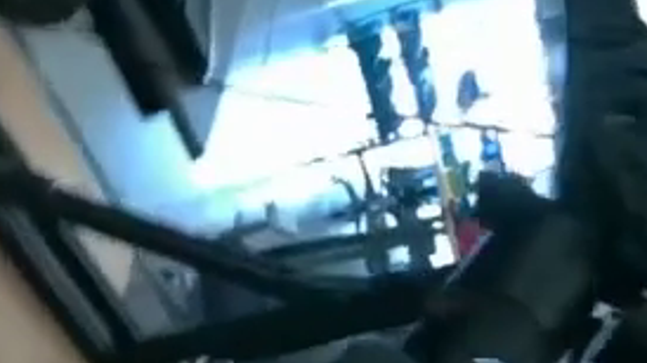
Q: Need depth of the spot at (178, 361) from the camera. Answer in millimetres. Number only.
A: 673
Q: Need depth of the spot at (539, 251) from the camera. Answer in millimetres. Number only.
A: 312
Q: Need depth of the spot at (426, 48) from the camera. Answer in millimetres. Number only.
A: 4189
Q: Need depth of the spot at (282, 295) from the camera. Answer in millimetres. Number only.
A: 646
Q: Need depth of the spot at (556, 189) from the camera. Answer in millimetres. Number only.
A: 329
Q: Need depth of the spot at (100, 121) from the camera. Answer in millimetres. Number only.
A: 802
